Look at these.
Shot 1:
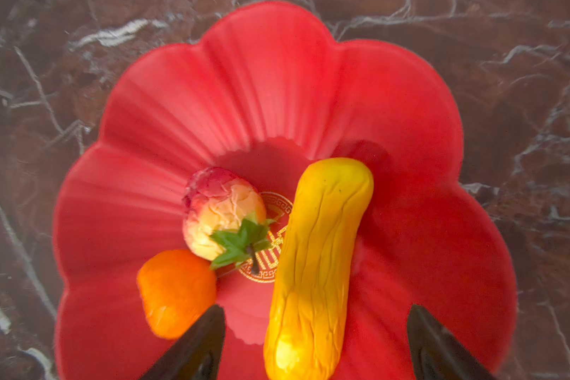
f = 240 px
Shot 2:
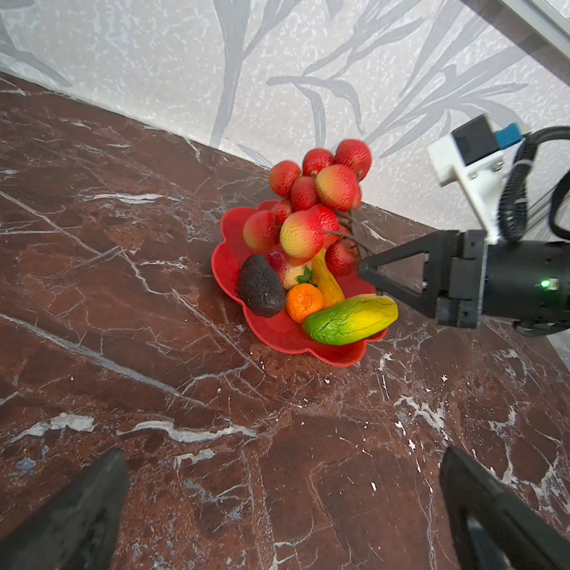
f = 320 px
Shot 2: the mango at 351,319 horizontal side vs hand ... right
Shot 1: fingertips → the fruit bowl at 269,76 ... 135 millimetres
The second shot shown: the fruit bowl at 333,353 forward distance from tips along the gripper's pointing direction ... 246 millimetres
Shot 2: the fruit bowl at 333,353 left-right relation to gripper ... right
